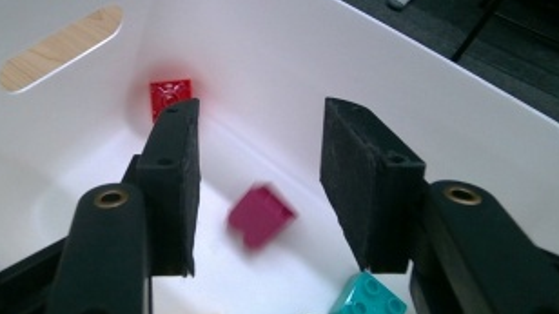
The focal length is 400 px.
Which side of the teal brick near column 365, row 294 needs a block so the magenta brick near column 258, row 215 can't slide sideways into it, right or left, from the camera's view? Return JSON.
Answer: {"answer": "left"}
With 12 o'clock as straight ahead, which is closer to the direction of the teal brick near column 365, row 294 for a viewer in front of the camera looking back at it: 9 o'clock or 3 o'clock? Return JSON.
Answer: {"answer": "9 o'clock"}
